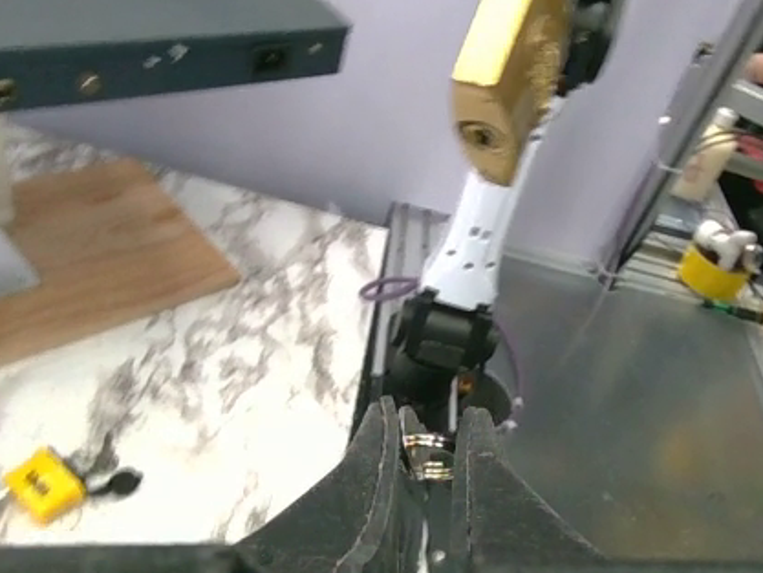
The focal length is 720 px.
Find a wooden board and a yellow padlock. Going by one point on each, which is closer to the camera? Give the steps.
Wooden board: pixel (116, 251), depth: about 71.7 cm
Yellow padlock: pixel (42, 482), depth: about 51.9 cm
Compare the depths: 51.9 < 71.7
Closer to the camera: yellow padlock
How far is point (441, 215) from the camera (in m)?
0.951
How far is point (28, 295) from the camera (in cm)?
64.5
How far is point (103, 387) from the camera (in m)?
0.620
